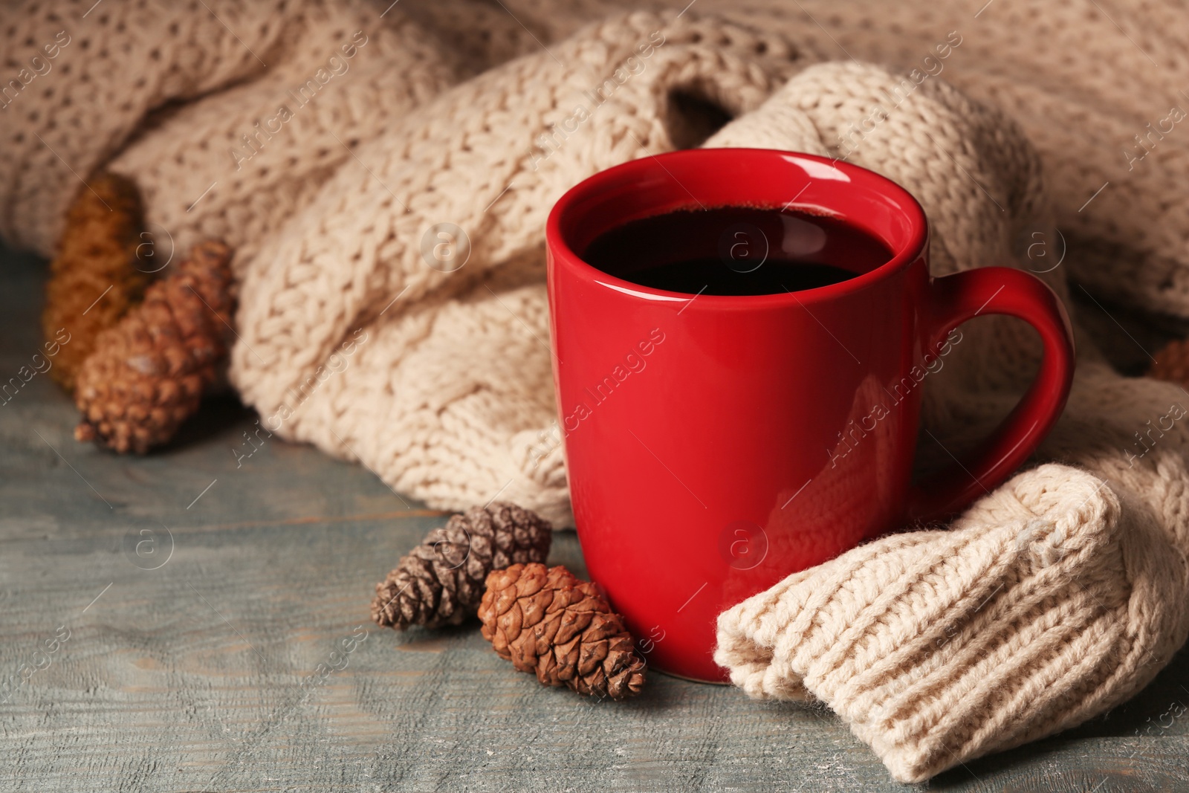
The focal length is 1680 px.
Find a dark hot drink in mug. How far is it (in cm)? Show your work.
Location: (735, 250)
Edges: (582, 252), (889, 252)
Apparent size = 889 - 582 = 307 px
Actual size ≈ 6.9 cm
Distance = focal length * actual size / apparent size = 1680 * 6.9 / 307 = 37.8 cm
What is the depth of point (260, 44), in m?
0.501
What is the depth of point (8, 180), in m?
0.509
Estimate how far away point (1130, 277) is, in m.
0.486
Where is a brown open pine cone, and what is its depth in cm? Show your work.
Location: (560, 632)
Edges: (487, 584), (642, 685)
Apparent size = sqrt((642 - 487)^2 + (685 - 584)^2) = 185 px
Actual size ≈ 4.2 cm
Distance = focal length * actual size / apparent size = 1680 * 4.2 / 185 = 38.1 cm
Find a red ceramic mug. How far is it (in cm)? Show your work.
Location: (760, 395)
Edges: (578, 523), (1016, 270)
Apparent size = sqrt((1016 - 578)^2 + (523 - 270)^2) = 506 px
Actual size ≈ 10.9 cm
Distance = focal length * actual size / apparent size = 1680 * 10.9 / 506 = 36.2 cm
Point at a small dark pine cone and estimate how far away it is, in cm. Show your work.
Location: (458, 566)
Edges: (372, 618), (539, 516)
Apparent size = sqrt((539 - 372)^2 + (618 - 516)^2) = 196 px
Actual size ≈ 4.7 cm
Distance = focal length * actual size / apparent size = 1680 * 4.7 / 196 = 40.3 cm
